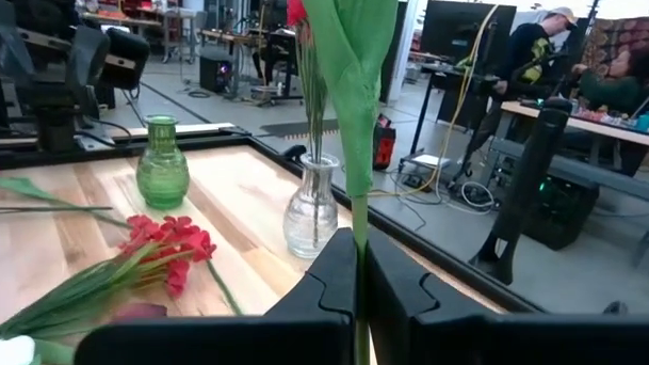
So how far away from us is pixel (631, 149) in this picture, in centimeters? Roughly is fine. 247 cm.
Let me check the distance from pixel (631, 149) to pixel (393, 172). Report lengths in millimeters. 1818 mm.
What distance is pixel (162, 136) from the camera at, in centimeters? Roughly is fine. 49 cm.
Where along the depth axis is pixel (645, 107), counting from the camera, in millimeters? 2607 mm.
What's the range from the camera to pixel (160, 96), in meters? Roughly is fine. 4.83 m.
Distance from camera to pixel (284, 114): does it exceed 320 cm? Yes.
